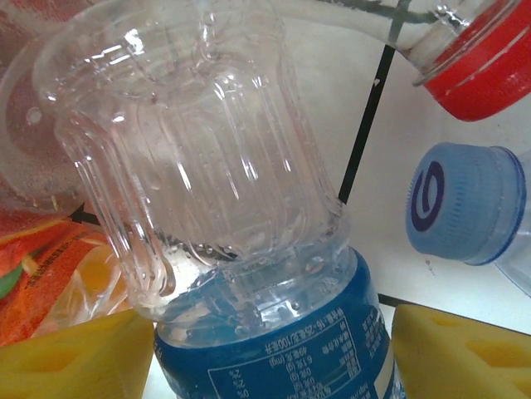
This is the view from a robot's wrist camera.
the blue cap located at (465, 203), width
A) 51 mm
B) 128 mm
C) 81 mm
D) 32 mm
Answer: D) 32 mm
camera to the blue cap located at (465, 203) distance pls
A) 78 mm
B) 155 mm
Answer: A) 78 mm
